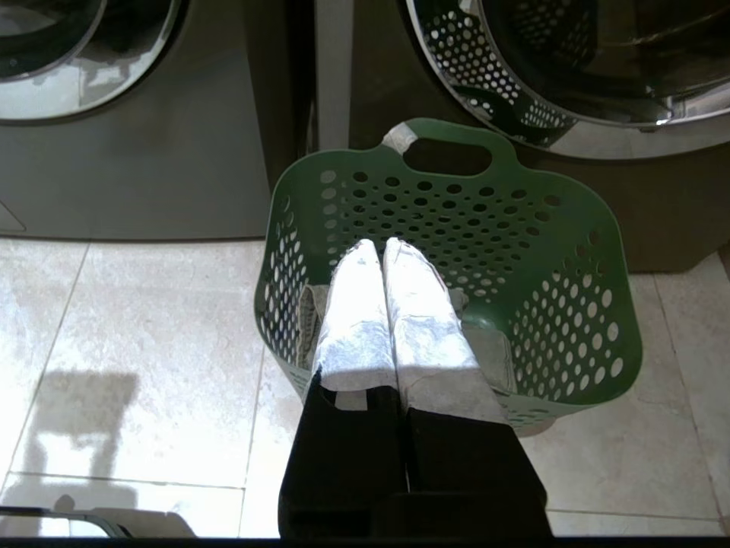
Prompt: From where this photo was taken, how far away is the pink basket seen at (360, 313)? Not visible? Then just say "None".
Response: None

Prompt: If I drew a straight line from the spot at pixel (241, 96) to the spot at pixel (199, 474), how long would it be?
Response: 20.0 inches

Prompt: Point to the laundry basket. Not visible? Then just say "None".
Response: (558, 250)

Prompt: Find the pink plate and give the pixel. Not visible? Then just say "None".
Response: None

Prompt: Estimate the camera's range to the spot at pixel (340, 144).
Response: 25.6 inches

